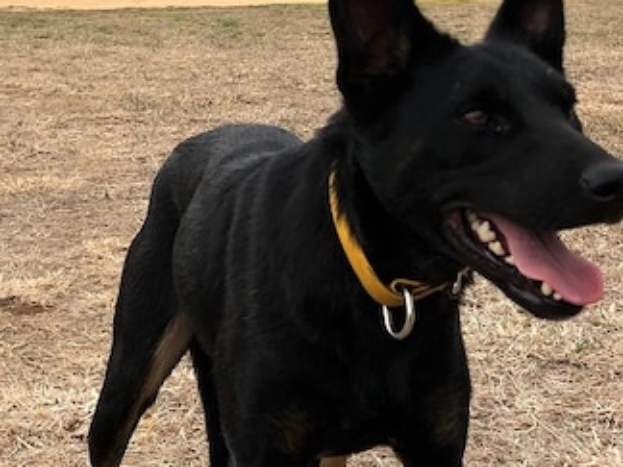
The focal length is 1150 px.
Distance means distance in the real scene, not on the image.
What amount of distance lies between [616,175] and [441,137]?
1.02 feet

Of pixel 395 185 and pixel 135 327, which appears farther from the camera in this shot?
pixel 135 327

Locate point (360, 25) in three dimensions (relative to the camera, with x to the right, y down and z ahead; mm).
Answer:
(87, -358, 2043)

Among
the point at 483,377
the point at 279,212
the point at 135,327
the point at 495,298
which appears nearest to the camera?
the point at 279,212

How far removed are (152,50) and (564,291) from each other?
52.1 feet

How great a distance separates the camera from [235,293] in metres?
2.25

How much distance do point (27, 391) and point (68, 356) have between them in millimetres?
428

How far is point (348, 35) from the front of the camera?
2042 millimetres

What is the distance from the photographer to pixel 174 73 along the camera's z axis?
14023mm

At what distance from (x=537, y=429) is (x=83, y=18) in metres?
23.4

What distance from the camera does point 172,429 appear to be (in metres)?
3.83

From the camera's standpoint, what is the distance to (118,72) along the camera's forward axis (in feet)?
47.5

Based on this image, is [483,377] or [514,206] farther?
[483,377]

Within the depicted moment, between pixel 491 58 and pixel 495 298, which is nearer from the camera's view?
pixel 491 58

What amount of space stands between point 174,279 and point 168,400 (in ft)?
4.85

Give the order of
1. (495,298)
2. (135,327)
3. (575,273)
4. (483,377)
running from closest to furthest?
1. (575,273)
2. (135,327)
3. (483,377)
4. (495,298)

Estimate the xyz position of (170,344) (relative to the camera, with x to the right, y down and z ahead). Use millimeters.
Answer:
(-336, 268, 2761)

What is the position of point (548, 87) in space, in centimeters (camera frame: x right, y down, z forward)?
(43, -26, 209)

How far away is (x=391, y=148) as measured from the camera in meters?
1.98

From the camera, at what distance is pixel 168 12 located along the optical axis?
27305 millimetres

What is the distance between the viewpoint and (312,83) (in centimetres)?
1254

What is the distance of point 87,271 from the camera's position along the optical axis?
568 cm
